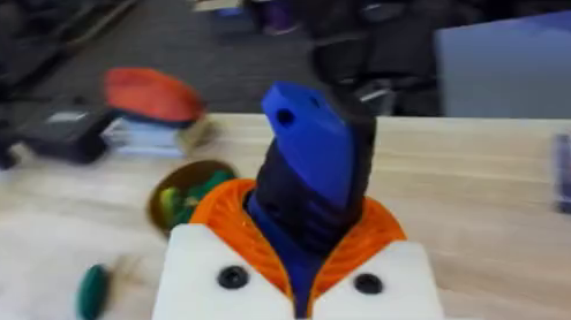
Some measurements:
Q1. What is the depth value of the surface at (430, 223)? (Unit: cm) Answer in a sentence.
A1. The z-distance from the camera to the surface at (430, 223) is 57.1 cm.

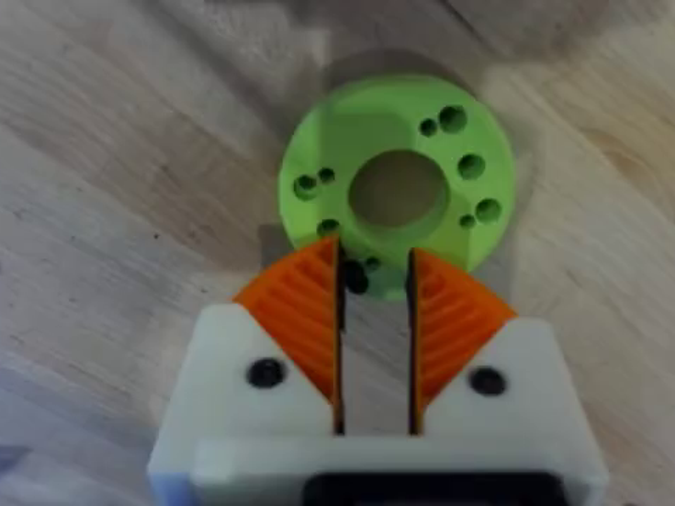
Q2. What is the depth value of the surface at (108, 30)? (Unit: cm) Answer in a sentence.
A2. The z-distance from the camera to the surface at (108, 30) is 18.5 cm.

